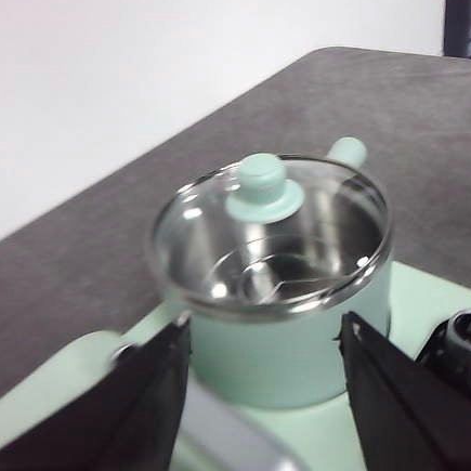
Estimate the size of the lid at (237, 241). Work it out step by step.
True size ≈ 15.2 cm
Opposite edges: (150, 261), (388, 208)
Apparent size = sqrt((388 - 150)^2 + (261 - 208)^2) = 244 px
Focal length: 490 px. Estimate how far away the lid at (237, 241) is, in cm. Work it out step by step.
Depth = focal length * true size / apparent size = 490 * 15.2 / 244 = 30.5 cm
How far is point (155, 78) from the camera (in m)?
0.73
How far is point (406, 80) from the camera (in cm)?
81.7
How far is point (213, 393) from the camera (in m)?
0.25
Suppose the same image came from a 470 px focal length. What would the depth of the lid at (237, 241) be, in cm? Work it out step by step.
Depth = focal length * true size / apparent size = 470 * 15.2 / 244 = 29.3 cm
